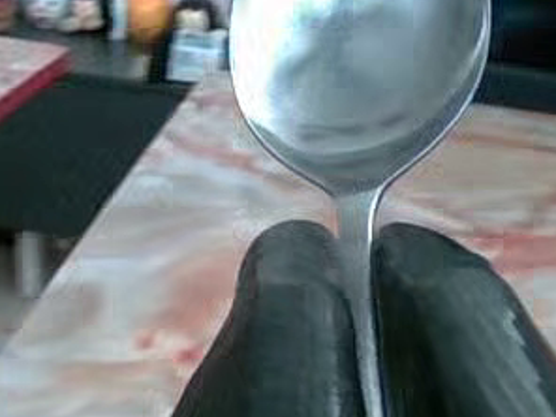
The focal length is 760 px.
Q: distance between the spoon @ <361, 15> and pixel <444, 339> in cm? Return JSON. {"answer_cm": 7.3}
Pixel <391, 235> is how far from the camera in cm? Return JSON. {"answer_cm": 9.5}
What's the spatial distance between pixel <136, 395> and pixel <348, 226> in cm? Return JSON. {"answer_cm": 22.3}
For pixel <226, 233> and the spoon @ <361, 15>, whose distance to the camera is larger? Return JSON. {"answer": "pixel <226, 233>"}
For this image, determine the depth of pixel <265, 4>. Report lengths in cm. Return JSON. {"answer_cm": 13.0}
